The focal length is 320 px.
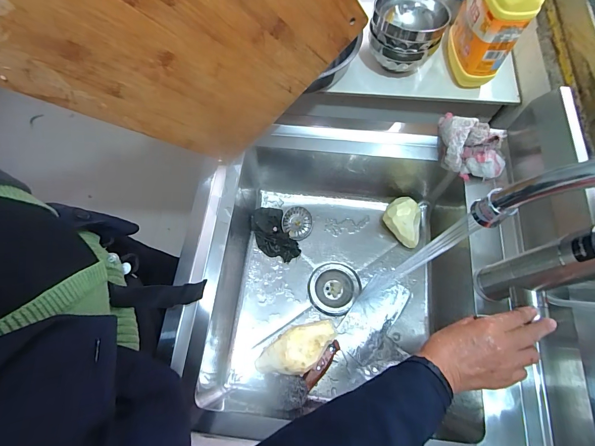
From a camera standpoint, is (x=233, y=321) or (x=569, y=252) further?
(x=233, y=321)

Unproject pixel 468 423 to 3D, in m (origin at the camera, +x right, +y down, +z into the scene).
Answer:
(0.246, 0.287, 0.455)

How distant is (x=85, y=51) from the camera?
13.59 inches

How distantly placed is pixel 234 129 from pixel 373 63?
1.173 ft

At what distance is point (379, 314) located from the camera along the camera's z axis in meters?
0.66

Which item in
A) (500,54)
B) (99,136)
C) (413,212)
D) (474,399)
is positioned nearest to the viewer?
(474,399)

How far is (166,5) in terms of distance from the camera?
340 mm

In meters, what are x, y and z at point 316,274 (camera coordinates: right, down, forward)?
(0.043, 0.114, 0.706)

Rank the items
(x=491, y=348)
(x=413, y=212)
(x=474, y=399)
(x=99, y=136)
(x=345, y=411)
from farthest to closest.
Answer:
(x=99, y=136) > (x=413, y=212) > (x=474, y=399) > (x=491, y=348) > (x=345, y=411)

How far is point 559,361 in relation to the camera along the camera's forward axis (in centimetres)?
45.9

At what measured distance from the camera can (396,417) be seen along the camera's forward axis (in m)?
0.30

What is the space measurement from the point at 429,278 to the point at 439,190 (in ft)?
0.65

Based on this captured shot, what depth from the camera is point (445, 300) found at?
2.212 feet

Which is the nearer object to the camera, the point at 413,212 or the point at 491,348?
the point at 491,348

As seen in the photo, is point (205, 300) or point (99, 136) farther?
point (99, 136)

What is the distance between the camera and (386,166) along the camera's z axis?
63.5 centimetres

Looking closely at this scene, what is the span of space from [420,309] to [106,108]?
65.2 cm

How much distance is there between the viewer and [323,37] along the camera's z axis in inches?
17.63

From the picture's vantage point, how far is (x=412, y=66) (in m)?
0.62

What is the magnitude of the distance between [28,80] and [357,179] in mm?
551

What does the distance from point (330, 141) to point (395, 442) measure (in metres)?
0.48

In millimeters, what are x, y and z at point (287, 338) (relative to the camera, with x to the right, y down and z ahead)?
(-19, 215, 588)

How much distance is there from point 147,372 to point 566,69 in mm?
780
